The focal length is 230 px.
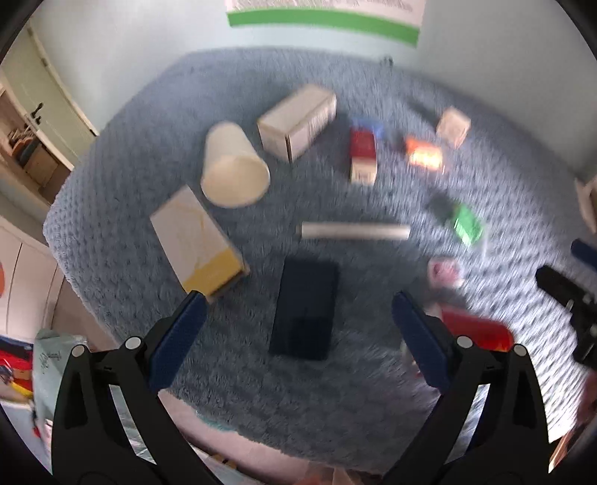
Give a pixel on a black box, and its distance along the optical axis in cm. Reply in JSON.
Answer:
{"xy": [304, 308], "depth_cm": 18.0}

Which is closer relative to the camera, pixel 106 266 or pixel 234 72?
pixel 106 266

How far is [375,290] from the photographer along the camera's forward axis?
0.647 ft

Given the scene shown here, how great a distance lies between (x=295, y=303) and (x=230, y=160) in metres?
0.138

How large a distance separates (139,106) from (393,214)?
568 mm

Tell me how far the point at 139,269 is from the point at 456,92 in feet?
2.079

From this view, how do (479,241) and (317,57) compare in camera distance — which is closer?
(479,241)

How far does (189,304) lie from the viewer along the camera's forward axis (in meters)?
0.092

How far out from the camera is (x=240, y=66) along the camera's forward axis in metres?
0.387

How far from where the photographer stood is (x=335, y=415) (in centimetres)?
15.3

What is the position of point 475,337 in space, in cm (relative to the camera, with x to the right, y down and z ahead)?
(13.1, 7.7, 12.0)

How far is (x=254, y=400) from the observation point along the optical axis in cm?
16.2

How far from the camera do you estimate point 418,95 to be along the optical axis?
318mm

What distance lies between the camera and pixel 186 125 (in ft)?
1.020

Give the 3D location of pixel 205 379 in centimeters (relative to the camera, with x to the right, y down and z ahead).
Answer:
(-8.9, 13.8, 17.0)

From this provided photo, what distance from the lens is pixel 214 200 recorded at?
0.722ft

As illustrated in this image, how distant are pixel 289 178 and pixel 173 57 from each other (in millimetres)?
733

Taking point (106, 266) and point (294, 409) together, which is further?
point (106, 266)
